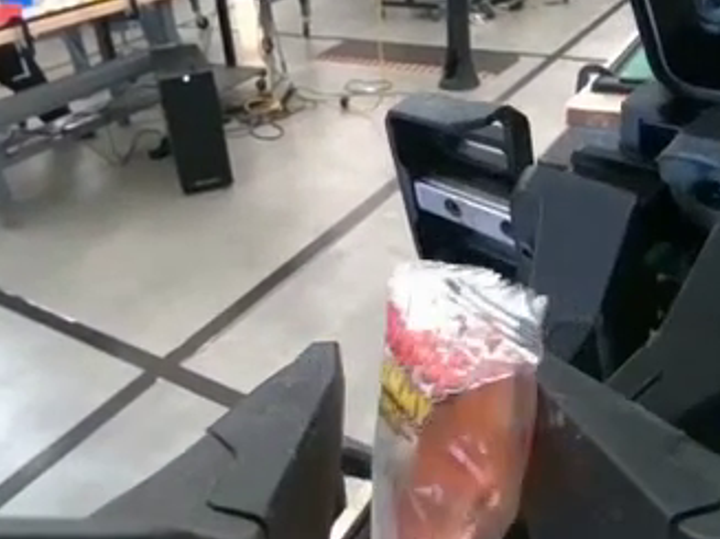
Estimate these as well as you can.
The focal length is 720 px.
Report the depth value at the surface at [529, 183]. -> It's 0.15 m away.
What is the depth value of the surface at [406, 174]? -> Somewhere near 0.20 m.
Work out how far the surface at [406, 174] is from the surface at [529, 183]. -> Just about 0.06 m.
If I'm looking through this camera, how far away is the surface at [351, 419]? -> Close to 2.04 m.
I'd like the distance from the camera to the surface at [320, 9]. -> Somewhere near 6.00 m.
